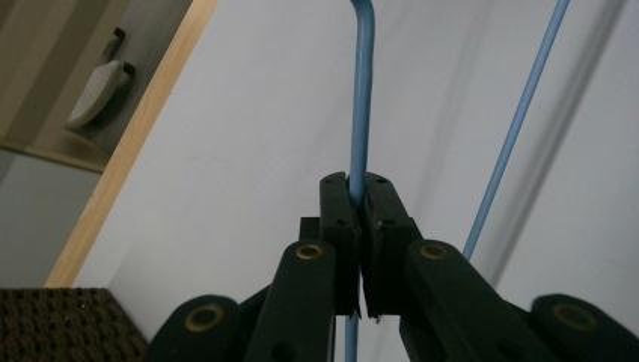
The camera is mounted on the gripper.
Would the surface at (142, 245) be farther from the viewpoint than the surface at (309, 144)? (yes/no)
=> yes
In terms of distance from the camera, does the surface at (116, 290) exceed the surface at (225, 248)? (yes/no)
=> yes
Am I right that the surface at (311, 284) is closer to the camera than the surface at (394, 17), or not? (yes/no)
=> yes
